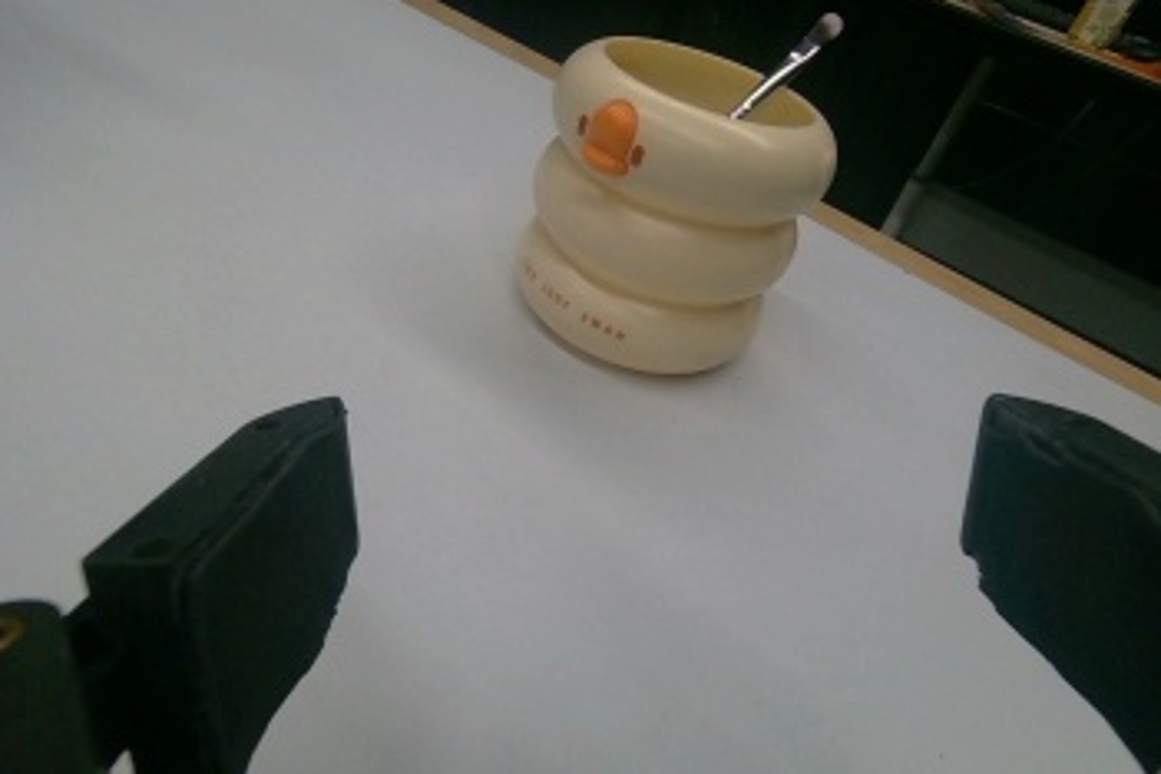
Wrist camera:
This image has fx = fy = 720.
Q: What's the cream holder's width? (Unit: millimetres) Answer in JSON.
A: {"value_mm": 96}
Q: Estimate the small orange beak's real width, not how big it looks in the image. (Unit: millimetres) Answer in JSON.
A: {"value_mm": 17}
